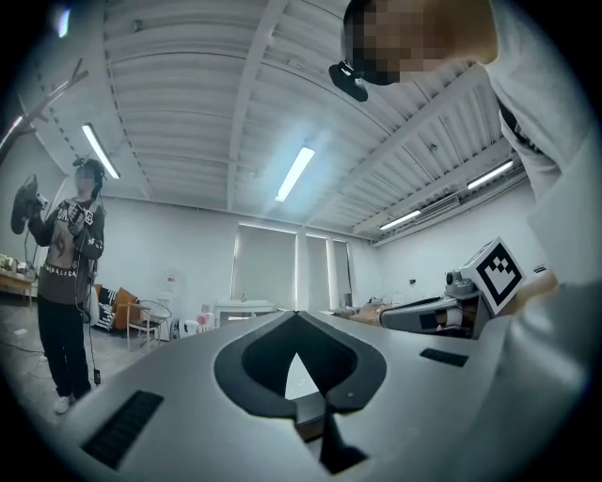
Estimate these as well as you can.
Operator: From where the camera stands, is point (262, 184) or point (405, 270) closer?
Robot: point (262, 184)
Operator: Looking at this photo, would you say point (214, 157) is nearer to the camera than point (264, 285)? Yes or no?
Robot: yes
Operator: Find the distance between point (345, 113) and the camera.
Robot: 4.3 ft
Operator: What is the distance between the camera and point (374, 212)?
Robot: 11.7 ft
Operator: depth of point (424, 260)
Robot: 11.2 ft
Operator: Distance from point (264, 285) to point (262, 184)?
Robot: 7.2 ft
